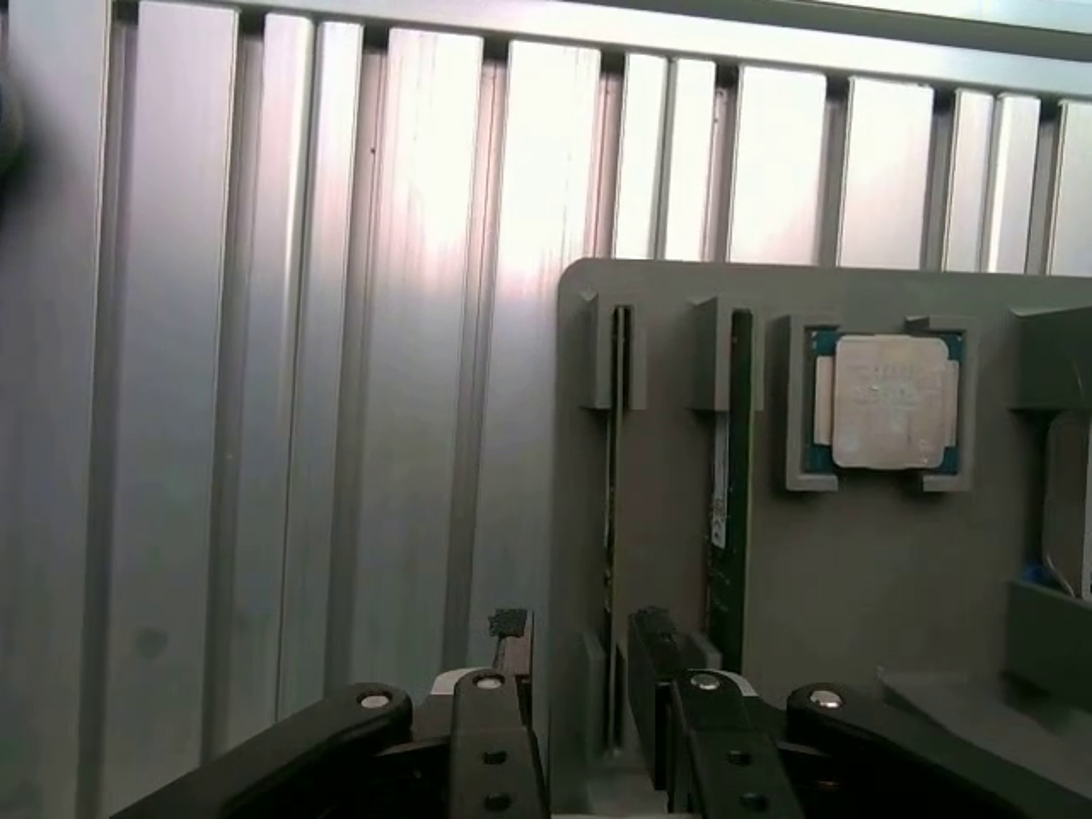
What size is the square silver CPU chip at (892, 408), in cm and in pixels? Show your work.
Physical span ≈ 4.4 cm
Opposite edges: (891, 470), (895, 335)
Span in pixels = √((895 − 891)² + (470 − 335)²) = 135 px
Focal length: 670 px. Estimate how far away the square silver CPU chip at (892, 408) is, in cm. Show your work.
Distance = focal length × physical span ÷ span in pixels = 670 × 4.4 ÷ 135 = 21.8 cm
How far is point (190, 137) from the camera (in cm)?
22.0
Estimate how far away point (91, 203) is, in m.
0.22
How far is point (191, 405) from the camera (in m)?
0.22
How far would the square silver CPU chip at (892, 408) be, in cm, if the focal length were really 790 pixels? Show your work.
Distance = focal length × physical span ÷ span in pixels = 790 × 4.4 ÷ 135 = 25.7 cm
